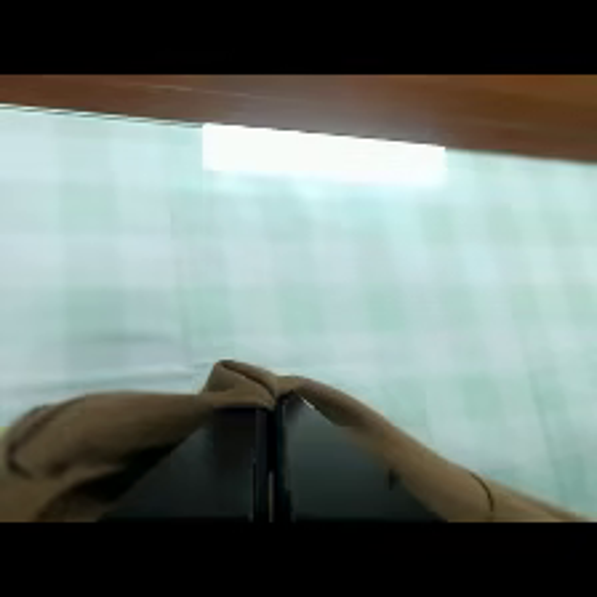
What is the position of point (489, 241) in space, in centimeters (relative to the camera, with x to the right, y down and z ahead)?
(19.2, -6.2, 58.2)

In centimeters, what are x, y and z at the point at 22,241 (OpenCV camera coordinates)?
(-16.4, -4.4, 41.2)

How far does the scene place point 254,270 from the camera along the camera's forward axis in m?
0.475

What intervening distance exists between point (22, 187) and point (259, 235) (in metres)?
0.169

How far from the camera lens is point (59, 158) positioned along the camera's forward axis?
44.0 centimetres

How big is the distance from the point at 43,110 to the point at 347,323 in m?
0.269

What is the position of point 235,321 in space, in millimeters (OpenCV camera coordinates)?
(-30, 9, 456)

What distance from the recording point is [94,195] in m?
0.441

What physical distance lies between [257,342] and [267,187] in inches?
4.99

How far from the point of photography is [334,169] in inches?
20.96

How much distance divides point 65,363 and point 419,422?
267 millimetres

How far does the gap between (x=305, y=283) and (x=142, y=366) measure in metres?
0.142

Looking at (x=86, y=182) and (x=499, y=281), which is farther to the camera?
(x=499, y=281)

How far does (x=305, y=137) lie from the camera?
1.757 feet

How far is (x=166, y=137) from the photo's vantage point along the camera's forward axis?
476mm

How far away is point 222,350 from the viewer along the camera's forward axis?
17.53 inches

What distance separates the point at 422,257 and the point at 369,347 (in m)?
0.103

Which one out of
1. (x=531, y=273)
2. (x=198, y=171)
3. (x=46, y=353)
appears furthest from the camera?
(x=531, y=273)

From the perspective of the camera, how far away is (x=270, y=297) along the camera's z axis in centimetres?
47.3

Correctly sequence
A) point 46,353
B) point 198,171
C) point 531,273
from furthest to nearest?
point 531,273 → point 198,171 → point 46,353

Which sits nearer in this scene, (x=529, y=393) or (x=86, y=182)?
(x=86, y=182)

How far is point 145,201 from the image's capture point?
455mm
